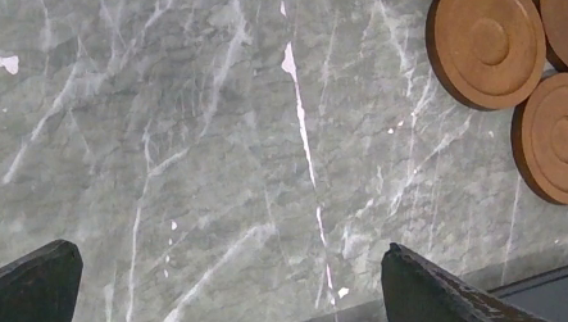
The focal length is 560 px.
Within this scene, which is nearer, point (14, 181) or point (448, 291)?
point (448, 291)

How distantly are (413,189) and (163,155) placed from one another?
18.7cm

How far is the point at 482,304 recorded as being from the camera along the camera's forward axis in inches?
4.01

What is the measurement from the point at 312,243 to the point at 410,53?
0.163 meters

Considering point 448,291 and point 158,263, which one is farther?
point 158,263

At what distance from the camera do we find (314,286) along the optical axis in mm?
379

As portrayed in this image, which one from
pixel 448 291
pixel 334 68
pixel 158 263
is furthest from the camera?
pixel 334 68

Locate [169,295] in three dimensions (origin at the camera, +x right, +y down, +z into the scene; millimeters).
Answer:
(-72, 84, 339)

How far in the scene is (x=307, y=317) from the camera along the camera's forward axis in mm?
374

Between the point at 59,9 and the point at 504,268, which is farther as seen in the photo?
the point at 504,268

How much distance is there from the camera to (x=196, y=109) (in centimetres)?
35.8

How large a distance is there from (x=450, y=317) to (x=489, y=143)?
0.374 m

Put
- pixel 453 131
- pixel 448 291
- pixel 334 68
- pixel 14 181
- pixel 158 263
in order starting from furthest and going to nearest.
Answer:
pixel 453 131, pixel 334 68, pixel 158 263, pixel 14 181, pixel 448 291

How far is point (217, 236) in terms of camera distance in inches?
13.97

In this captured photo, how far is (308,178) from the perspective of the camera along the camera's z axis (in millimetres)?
384

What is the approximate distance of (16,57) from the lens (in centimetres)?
31.7

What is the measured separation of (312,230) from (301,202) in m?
0.021

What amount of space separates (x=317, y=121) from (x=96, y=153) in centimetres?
15.1

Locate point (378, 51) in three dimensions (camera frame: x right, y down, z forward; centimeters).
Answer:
(6.9, -8.0, 41.6)

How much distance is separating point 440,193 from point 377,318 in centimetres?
10.7

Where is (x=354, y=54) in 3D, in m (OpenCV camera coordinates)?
(0.050, -0.076, 0.408)

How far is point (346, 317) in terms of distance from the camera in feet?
1.266

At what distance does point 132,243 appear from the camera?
0.334 metres
